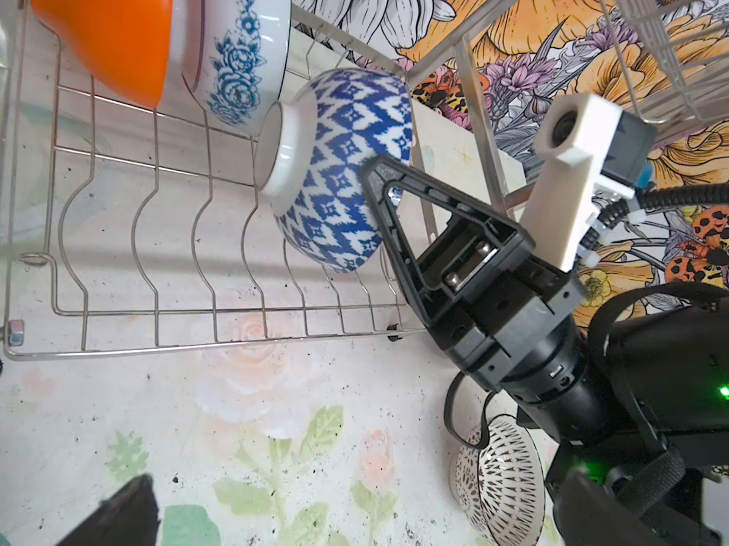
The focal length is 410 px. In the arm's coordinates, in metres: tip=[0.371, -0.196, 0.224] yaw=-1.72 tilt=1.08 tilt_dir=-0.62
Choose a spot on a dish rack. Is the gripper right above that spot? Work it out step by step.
Dish rack: pixel (116, 248)
Going straight down, the gripper lands at: (120, 487)
Gap right in the image ≈ -0.032 m
Gap up in the image ≈ 0.134 m
Image right, in the arm's axes = (cos(yaw), sin(yaw)) = (cos(-1.72), sin(-1.72)) = (-0.149, -0.989)
Image up, in the arm's axes = (-sin(yaw), cos(yaw)) = (0.989, -0.149)
Move = gap right × image right + gap up × image up = -0.032 × (-0.149, -0.989) + 0.134 × (0.989, -0.149) = (0.137, 0.012) m
Target = tip + move = (0.371, -0.196) + (0.137, 0.012) = (0.508, -0.184) m
Distance to move = √(0.137² + 0.012²) = 0.138 m
Lined up (within 0.02 m)? 0.138 ≥ 0.02, so no
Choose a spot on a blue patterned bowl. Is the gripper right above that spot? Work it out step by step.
Blue patterned bowl: pixel (345, 121)
Going straight down, the gripper lands at: (120, 487)
Gap right in the image ≈ 0.028 m
Gap up in the image ≈ 0.153 m
Image right, in the arm's axes = (cos(yaw), sin(yaw)) = (cos(-1.72), sin(-1.72)) = (-0.149, -0.989)
Image up, in the arm's axes = (-sin(yaw), cos(yaw)) = (0.989, -0.149)
Move = gap right × image right + gap up × image up = 0.028 × (-0.149, -0.989) + 0.153 × (0.989, -0.149) = (0.147, -0.050) m
Target = tip + move = (0.371, -0.196) + (0.147, -0.050) = (0.518, -0.246) m
Distance to move = √(0.147² + (-0.050)²) = 0.155 m
Lined up (within 0.02 m)? 0.155 ≥ 0.02, so no
